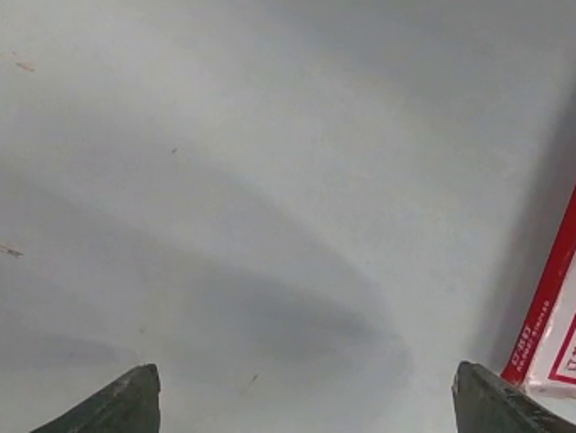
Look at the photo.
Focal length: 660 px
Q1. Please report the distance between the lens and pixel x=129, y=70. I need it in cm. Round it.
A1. Maybe 14cm.

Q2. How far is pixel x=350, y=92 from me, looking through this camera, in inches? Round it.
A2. 6in.

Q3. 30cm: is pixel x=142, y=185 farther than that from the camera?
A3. no

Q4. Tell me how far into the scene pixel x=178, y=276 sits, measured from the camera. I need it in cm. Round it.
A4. Estimated at 15cm.

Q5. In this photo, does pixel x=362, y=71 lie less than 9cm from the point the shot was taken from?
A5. no

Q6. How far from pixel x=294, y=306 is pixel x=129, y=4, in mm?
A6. Roughly 72mm.

